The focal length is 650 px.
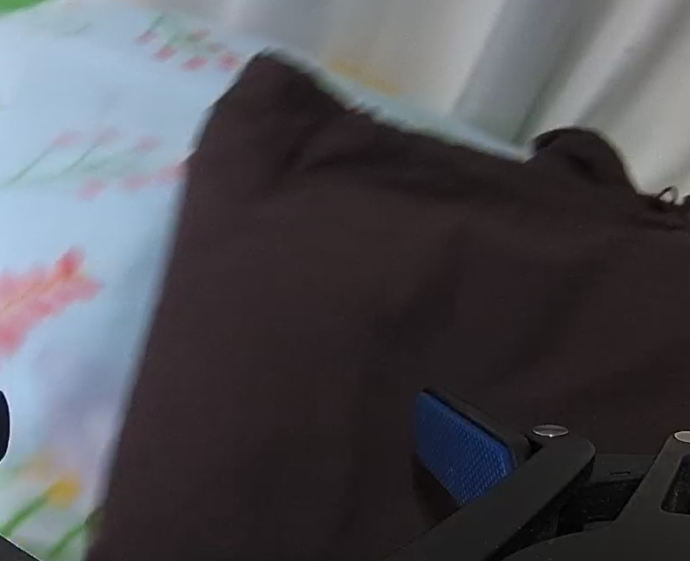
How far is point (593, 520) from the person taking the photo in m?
0.092

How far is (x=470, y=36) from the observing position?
526mm

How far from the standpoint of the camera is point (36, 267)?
0.274 m

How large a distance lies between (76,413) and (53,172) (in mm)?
155

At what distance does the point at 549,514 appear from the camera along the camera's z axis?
8.3cm

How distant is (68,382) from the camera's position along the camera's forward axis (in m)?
0.239

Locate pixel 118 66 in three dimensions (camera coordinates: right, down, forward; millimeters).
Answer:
(-158, -153, 423)

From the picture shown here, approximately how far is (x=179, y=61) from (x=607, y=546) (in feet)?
1.509

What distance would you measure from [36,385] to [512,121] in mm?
487

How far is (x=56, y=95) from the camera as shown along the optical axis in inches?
14.82

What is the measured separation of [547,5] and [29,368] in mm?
479

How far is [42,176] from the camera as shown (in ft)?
1.048

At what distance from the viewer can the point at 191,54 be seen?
46.6 cm

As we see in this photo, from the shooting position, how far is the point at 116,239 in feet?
1.005

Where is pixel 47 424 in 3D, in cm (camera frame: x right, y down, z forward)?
(-11.0, 5.6, 22.2)

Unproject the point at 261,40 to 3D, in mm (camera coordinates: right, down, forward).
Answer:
(-66, -202, 520)
